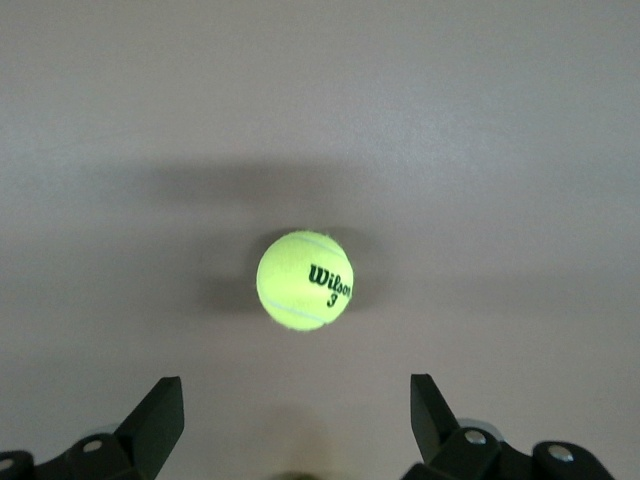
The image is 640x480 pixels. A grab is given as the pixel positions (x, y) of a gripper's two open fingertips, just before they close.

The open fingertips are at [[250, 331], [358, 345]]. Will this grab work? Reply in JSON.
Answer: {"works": false, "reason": "misses"}

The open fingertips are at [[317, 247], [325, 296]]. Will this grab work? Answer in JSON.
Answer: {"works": false, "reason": "too_narrow"}

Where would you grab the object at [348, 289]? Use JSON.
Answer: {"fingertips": [[245, 262], [367, 289]]}

